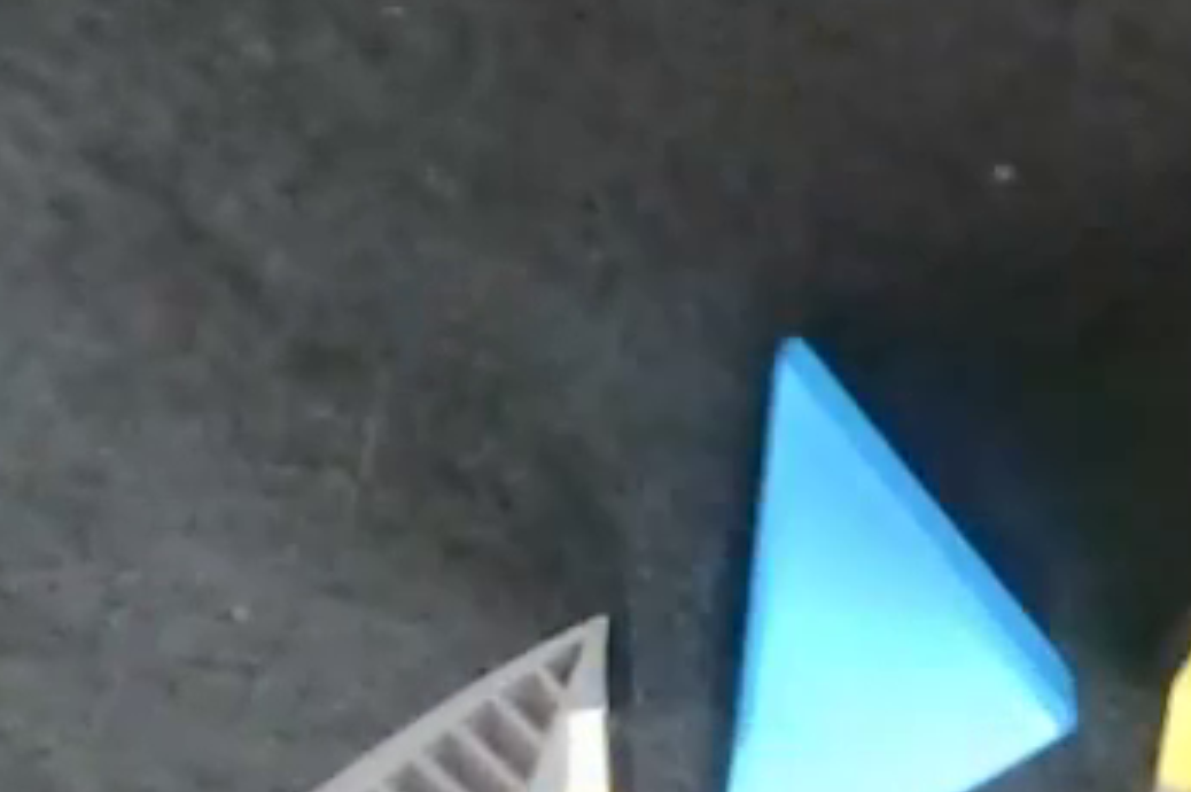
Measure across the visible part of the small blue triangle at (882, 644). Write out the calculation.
Actual span ~ 2.4 cm
Edges: (742, 631), (1064, 663)
Apparent span = sqrt((1064 - 742)**2 + (663 - 631)**2) = 324 px
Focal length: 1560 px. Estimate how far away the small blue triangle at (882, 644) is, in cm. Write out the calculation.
Depth = focal length * actual span / apparent span = 1560 * 2.4 / 324 = 11.6 cm
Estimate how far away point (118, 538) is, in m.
0.116
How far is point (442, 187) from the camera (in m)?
0.105
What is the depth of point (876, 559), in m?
0.110
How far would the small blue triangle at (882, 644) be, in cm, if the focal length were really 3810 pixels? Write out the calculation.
Depth = focal length * actual span / apparent span = 3810 * 2.4 / 324 = 28.2 cm
